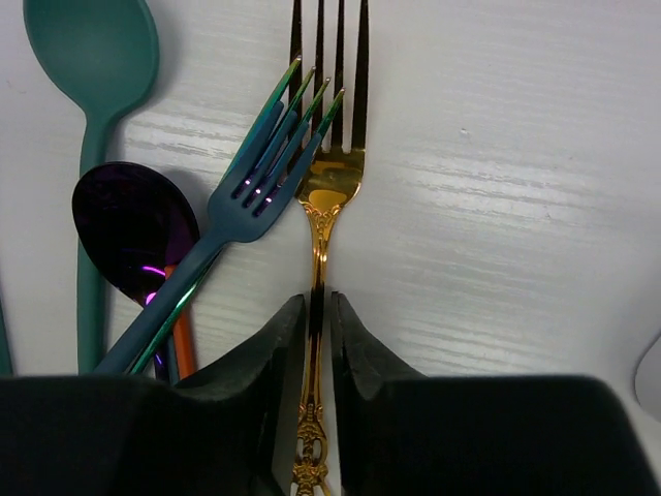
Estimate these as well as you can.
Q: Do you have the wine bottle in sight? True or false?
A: False
Q: At which pixel can you see a blue fork, and how far away, in millimetres?
A: (253, 202), 140 millimeters
Q: Wider than 26 millimeters? I mean the purple spoon. True or false?
A: True
Q: Does the photo show a teal spoon? True or false?
A: True
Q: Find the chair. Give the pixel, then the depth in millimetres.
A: Not found
Q: Give a pixel on the gold fork, and its distance along the optical axis in millimetres.
A: (328, 175), 141 millimeters
